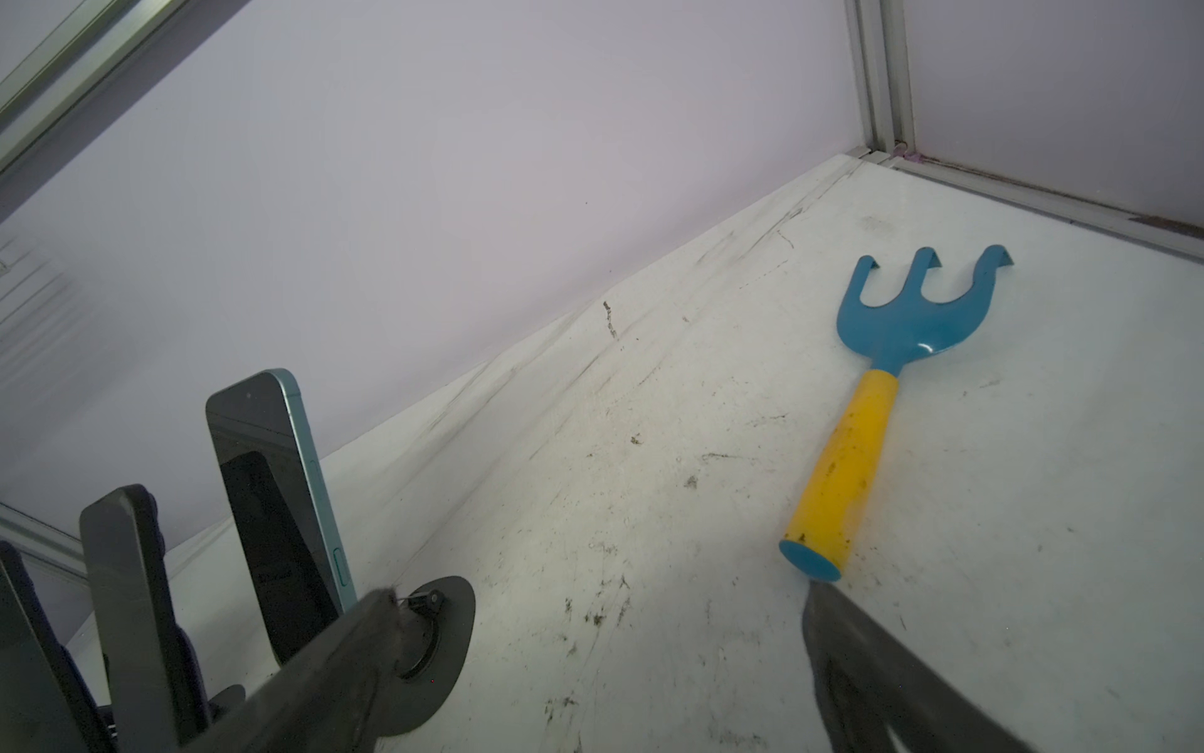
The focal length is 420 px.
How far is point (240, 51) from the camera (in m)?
0.361
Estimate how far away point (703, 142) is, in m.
0.441
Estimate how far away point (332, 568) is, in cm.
20.1
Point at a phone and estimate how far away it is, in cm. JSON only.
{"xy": [261, 435], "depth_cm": 21.1}
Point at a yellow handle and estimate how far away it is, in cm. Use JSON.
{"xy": [817, 542], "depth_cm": 17.4}
